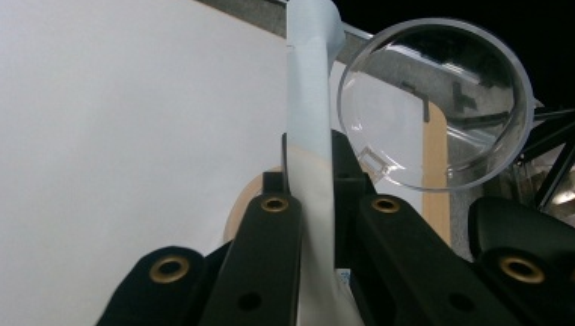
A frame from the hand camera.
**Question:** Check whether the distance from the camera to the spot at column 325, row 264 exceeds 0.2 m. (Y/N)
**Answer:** N

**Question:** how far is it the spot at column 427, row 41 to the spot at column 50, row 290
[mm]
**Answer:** That's roughly 244 mm.

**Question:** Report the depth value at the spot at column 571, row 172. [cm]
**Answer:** It's 117.8 cm away.

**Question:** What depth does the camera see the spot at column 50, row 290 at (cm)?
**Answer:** Close to 19.2 cm.

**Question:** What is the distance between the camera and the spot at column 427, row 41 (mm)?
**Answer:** 141 mm or so.

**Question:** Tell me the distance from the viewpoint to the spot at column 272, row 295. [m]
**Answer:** It's 0.053 m away.

